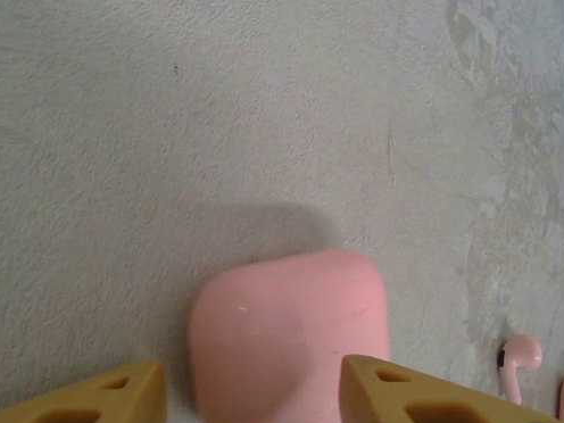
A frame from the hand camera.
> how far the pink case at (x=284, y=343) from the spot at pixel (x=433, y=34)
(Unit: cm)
15.3 cm
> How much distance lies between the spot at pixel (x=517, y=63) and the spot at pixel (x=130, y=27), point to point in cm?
23.0 cm
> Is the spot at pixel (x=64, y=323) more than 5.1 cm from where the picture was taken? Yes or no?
yes
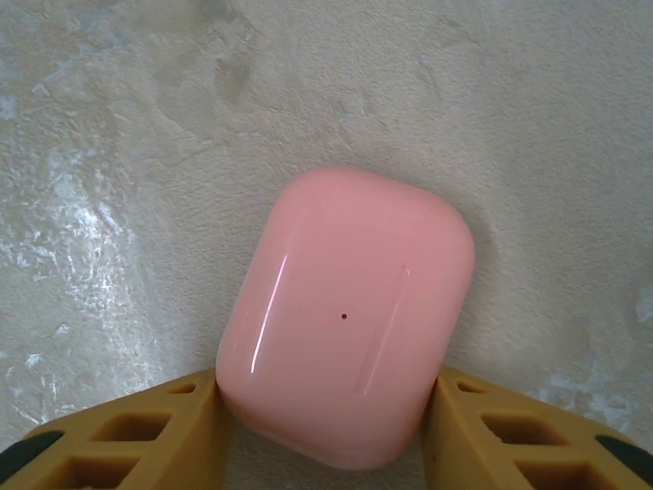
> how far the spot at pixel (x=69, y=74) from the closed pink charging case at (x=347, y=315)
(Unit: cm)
9.6 cm
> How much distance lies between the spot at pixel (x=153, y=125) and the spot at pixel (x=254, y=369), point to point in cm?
6.8 cm
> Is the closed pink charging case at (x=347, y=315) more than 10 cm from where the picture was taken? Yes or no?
no
